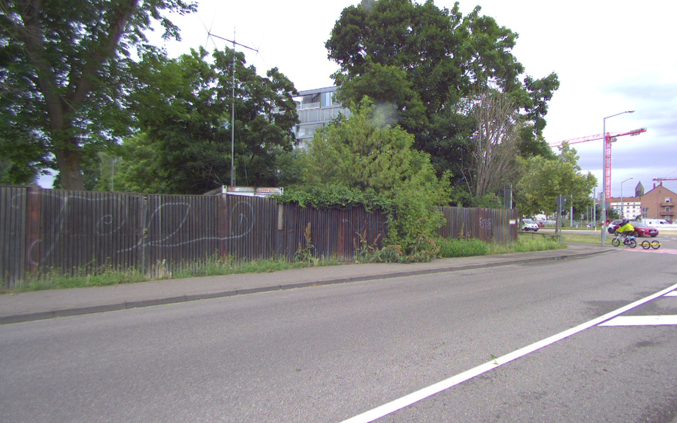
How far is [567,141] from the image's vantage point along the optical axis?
34759mm

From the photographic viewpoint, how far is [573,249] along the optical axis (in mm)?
17605

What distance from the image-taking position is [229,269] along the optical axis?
31.7 ft

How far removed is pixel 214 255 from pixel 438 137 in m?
13.9

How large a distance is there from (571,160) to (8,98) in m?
40.5

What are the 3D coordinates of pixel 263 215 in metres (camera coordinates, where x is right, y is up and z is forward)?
(-2.18, -0.11, 10.64)

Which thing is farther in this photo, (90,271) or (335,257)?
(335,257)

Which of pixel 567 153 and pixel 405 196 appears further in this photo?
pixel 567 153

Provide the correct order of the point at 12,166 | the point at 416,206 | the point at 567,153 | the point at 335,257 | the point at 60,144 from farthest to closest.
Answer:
1. the point at 567,153
2. the point at 12,166
3. the point at 60,144
4. the point at 416,206
5. the point at 335,257

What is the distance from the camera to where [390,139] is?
16208 millimetres

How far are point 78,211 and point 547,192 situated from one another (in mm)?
37413

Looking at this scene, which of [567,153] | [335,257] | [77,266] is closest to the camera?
[77,266]

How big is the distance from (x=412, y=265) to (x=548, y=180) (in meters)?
29.3

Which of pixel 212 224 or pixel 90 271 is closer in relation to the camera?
pixel 90 271

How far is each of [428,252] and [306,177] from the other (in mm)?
6105

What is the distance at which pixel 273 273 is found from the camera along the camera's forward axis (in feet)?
30.2

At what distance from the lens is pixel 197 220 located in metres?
9.56

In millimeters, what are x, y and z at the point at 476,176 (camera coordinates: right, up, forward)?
(7309, 1788, 19043)

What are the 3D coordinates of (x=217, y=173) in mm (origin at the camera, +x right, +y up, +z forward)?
(-10287, 3111, 30989)

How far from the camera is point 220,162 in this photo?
2581 centimetres

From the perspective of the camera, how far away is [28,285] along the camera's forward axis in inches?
291

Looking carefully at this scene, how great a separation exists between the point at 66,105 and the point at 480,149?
61.5 feet

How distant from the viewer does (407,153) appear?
1702 centimetres
